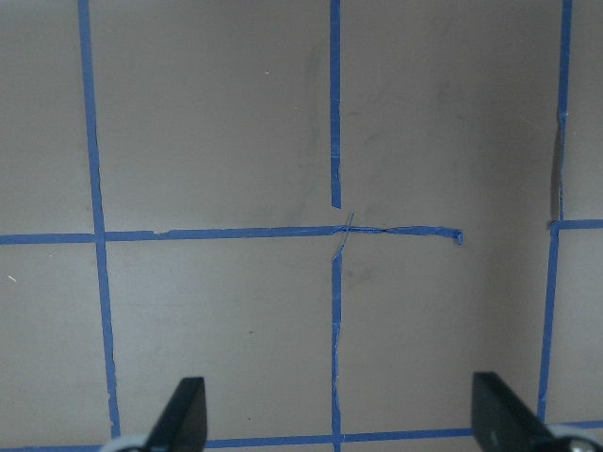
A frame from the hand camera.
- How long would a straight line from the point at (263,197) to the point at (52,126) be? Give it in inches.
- 8.6 inches or so.
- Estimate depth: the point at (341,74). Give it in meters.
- Looks like 0.435 meters.
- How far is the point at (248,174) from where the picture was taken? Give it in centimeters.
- Looks like 44.5 centimeters.
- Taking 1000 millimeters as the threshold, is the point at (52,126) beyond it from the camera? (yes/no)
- no
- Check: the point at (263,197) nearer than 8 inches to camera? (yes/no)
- no
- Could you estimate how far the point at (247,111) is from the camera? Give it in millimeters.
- Somewhere near 436 millimeters.
